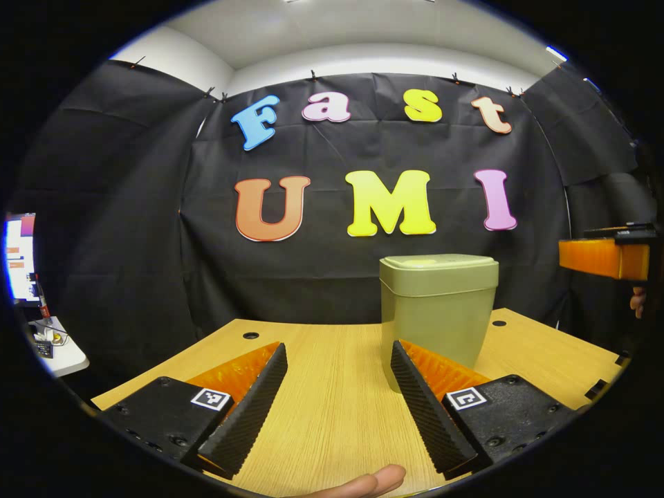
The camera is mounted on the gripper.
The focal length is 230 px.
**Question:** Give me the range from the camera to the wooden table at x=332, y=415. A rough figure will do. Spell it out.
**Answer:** Twenty-six centimetres

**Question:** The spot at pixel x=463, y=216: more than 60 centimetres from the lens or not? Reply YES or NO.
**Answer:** YES

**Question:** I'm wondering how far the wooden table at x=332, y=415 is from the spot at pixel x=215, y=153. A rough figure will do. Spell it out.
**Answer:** One hundred nine centimetres

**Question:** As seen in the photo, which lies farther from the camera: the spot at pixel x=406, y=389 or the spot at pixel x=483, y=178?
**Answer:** The spot at pixel x=483, y=178

